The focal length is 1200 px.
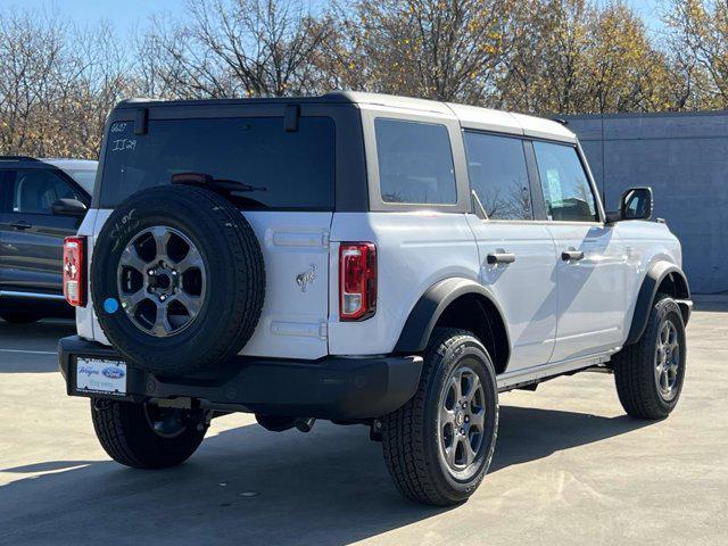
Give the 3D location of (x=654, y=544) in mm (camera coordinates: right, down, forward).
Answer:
(1246, 1163, 5141)

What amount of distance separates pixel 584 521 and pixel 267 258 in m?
1.89

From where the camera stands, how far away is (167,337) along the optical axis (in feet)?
17.7

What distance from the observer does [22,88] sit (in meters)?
36.0

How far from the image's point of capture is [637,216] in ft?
25.8

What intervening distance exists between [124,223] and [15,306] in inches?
317

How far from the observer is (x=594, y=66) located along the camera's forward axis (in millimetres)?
39875

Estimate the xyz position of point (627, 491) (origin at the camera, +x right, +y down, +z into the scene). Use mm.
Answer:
(1336, 1111, 6082)

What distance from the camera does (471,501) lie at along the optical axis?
5.93 metres

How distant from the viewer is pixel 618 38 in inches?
1583

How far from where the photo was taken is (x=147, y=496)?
6109 millimetres

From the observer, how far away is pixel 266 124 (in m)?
5.70

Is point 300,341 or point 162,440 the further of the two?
point 162,440

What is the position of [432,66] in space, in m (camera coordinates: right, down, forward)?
(1.67, -5.00, 29.02)

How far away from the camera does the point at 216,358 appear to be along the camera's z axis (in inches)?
209

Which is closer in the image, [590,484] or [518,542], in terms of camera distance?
[518,542]

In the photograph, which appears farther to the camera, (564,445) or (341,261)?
(564,445)

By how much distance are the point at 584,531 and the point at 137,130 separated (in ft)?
9.60

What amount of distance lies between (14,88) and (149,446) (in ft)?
103

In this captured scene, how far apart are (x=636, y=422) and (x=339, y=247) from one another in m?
3.61

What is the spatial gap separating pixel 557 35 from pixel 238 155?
3278 centimetres
